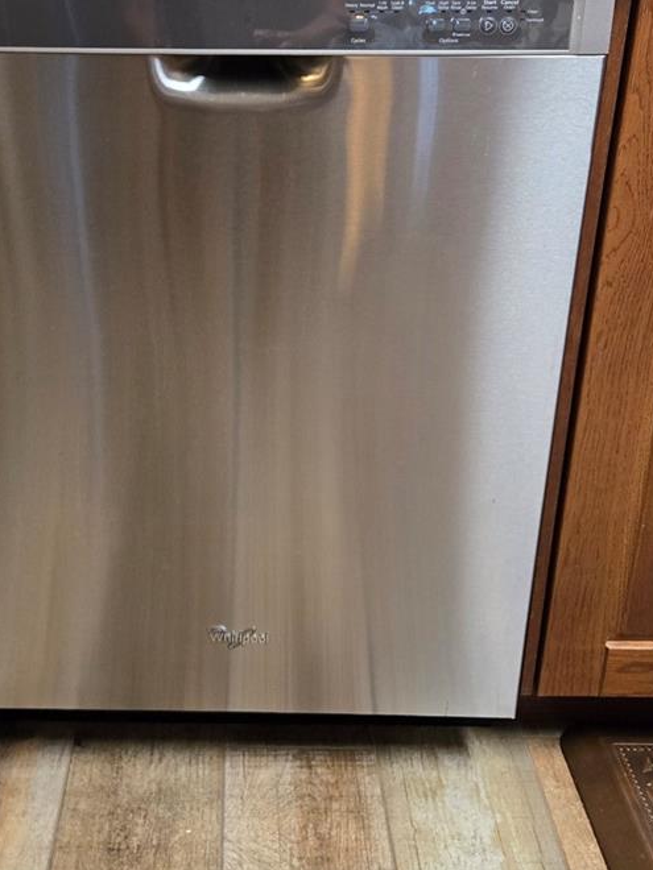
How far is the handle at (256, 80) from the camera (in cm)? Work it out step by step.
Edges: (150, 83), (339, 83)
Actual span ≈ 16.2 cm
Span in pixels = 339 − 150 = 189 px
Focal length ≈ 1050 px
Distance from the camera = focal length × actual span ÷ span in pixels = 1050 × 16.2 ÷ 189 = 90.0 cm
